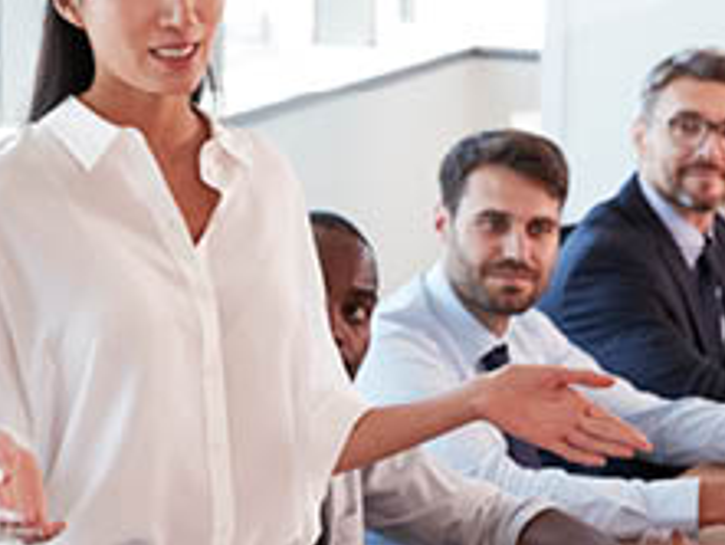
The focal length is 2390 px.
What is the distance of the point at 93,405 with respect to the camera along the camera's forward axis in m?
2.32

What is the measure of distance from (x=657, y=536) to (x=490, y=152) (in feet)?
2.97

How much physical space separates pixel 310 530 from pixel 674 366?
1.59m

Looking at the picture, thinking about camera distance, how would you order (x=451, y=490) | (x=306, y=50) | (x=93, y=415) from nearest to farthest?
(x=93, y=415) < (x=451, y=490) < (x=306, y=50)

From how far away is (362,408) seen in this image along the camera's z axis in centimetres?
262

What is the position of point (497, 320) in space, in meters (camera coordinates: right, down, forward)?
(0.20, 0.07, 3.60)

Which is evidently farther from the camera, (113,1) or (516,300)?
(516,300)

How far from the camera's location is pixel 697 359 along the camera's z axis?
158 inches

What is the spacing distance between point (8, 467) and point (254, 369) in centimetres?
33

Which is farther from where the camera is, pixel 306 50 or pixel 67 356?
pixel 306 50

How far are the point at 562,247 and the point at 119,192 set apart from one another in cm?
211

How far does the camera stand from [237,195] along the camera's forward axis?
96.5 inches

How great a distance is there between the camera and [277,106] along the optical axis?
23.6ft

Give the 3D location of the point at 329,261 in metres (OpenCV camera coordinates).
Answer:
(-0.04, -0.02, 3.31)

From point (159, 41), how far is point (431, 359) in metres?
1.23

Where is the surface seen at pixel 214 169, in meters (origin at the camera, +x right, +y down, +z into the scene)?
(-0.15, -0.11, 2.44)

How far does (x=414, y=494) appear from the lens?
10.7 feet

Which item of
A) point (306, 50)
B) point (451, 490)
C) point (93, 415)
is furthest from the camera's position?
point (306, 50)

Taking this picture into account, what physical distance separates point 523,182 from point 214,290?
1.22 metres

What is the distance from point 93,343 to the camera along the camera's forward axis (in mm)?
2318

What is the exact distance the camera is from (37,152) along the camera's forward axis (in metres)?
2.37

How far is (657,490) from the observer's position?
10.8 feet
